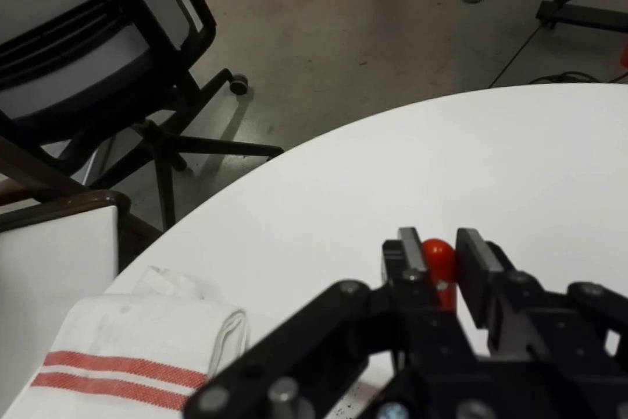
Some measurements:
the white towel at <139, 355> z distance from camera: 288 millimetres
